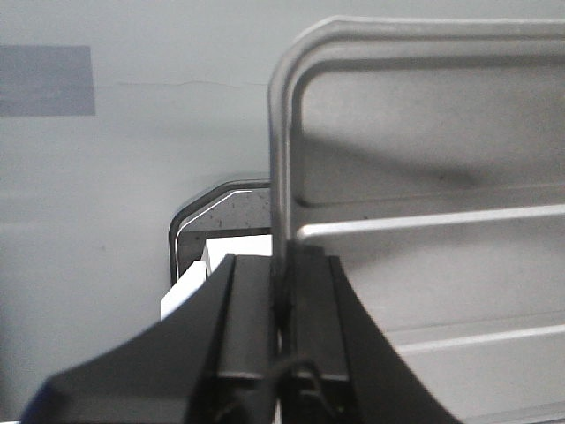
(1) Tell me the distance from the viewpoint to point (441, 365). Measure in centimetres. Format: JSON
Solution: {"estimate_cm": 17.8}
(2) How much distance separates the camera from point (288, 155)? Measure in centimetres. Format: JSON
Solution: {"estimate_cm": 13.1}
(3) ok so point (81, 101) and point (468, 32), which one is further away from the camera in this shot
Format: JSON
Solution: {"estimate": "point (81, 101)"}
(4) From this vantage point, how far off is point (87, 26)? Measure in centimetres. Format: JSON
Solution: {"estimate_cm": 88.0}
